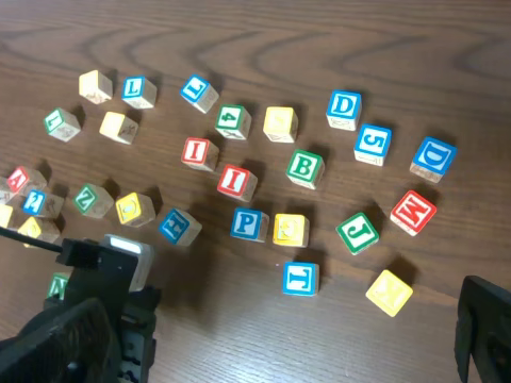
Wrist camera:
Input: If y grows downward from the top of the photo, does the block at (x=413, y=213) have a bigger y than the yellow cube at (x=389, y=293)?
Output: no
Input: If the robot collected items in top-down order as shown in the photo, which of the block at (x=413, y=213) or the yellow cube at (x=389, y=293) would be collected earlier?
Output: the block
Input: Pulling the block at (x=413, y=213) to centre it in the picture: is the leading edge its left or right side?
Output: left
